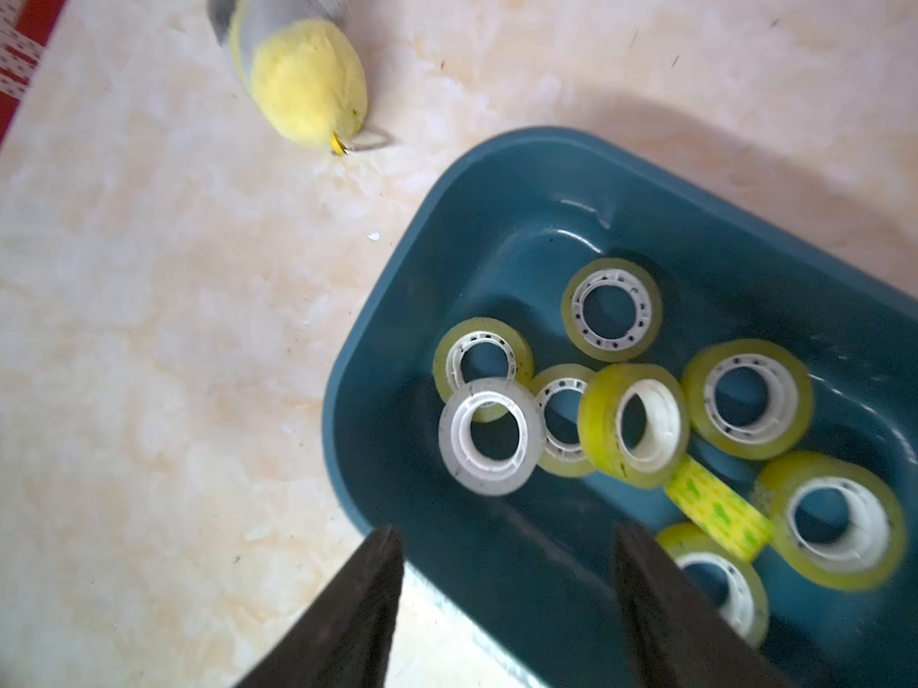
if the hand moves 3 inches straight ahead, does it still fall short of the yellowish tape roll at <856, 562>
No.

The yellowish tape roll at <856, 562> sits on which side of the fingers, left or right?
Right.

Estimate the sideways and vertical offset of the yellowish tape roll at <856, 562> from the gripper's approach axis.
Right: 5.7 inches, down: 2.3 inches.

